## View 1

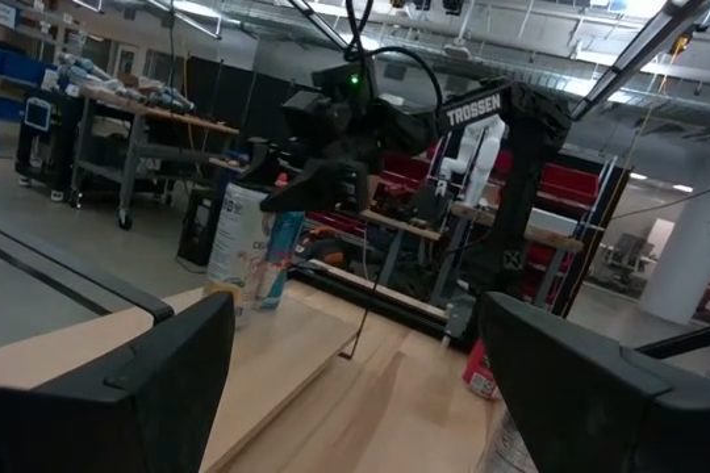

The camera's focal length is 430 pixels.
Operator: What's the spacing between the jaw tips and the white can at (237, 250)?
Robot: 0.346 m
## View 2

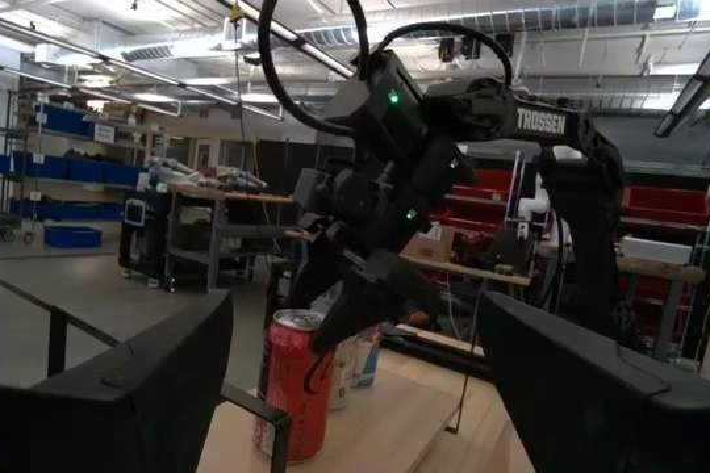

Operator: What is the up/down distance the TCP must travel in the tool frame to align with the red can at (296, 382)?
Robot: down by 0.180 m
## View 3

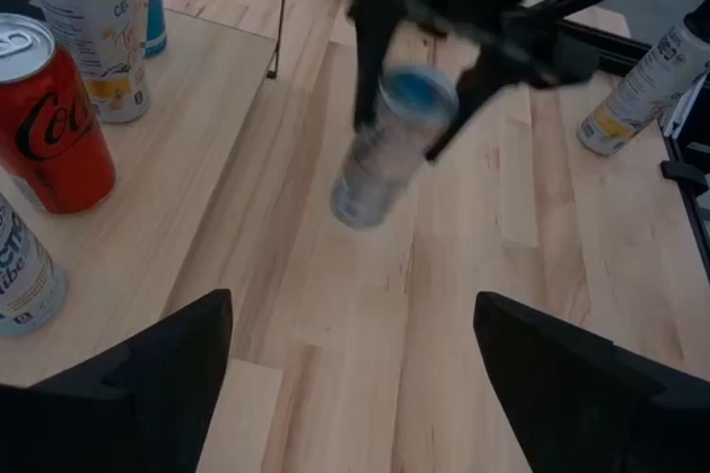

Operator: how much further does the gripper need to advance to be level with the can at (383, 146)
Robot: 0.178 m
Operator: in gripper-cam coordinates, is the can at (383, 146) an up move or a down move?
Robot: up
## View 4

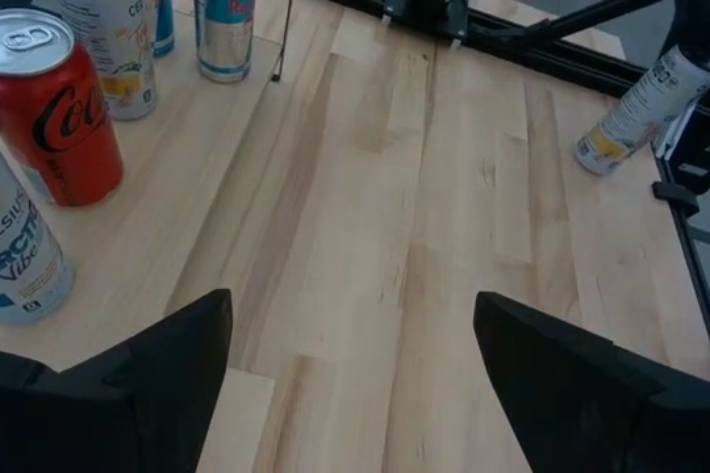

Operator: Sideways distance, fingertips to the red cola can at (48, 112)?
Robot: left by 0.173 m
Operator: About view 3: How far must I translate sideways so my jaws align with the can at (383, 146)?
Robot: right by 0.025 m
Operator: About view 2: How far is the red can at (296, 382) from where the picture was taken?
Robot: 0.358 m
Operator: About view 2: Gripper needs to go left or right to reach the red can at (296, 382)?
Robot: left
